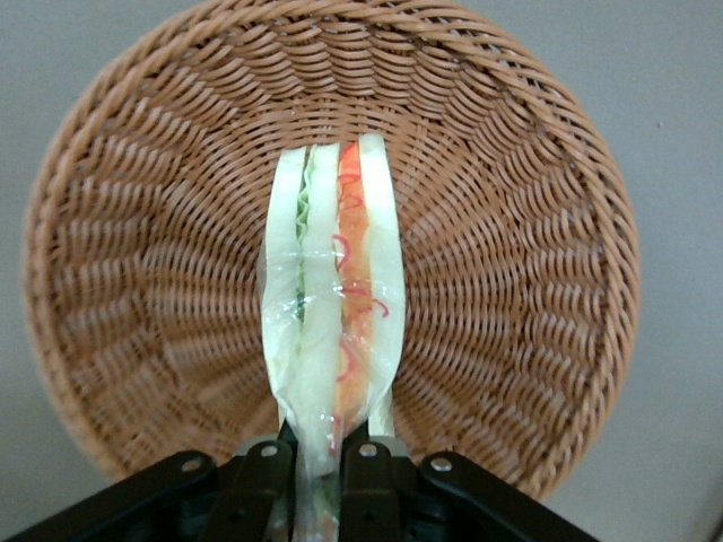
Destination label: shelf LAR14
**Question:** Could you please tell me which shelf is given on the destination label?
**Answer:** The destination label gives shelf LAR14.

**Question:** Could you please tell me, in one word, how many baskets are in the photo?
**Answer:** One

**Question:** Can you tell how far point column 485, row 80 is from the camera in cm?
**Answer:** around 19.0 cm

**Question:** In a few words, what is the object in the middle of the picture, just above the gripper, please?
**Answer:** A sandwich in clear wrapping

**Question:** Which one is more in the foreground, the wrapped sandwich at pixel column 336, row 328 or point column 589, row 347?
**Answer:** the wrapped sandwich at pixel column 336, row 328

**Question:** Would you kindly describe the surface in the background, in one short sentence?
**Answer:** The background is a plain grey surface.

